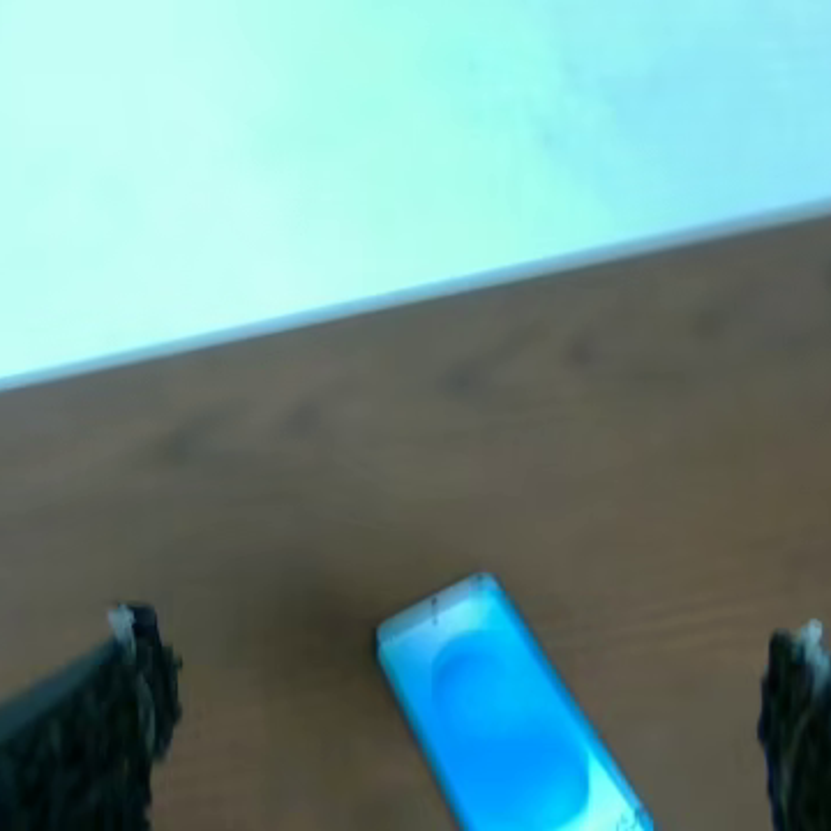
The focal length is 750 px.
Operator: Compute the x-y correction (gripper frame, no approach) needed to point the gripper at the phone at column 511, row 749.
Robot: It's 1.8 cm right and 22.5 cm down.
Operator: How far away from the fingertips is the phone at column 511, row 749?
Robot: 28.7 cm in a straight line.
